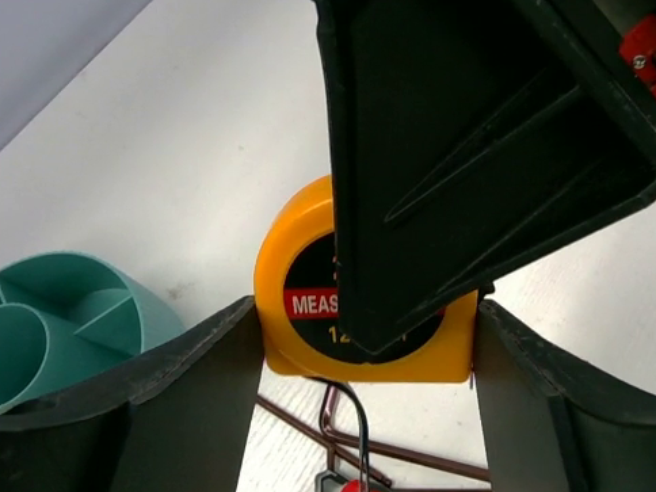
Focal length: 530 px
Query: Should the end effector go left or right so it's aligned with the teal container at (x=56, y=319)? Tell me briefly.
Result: It's left for the teal container.
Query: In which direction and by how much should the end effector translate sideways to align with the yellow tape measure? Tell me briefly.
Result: That's 1.7 cm to the left.
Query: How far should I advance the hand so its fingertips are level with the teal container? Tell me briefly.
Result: Close to 8.6 cm.
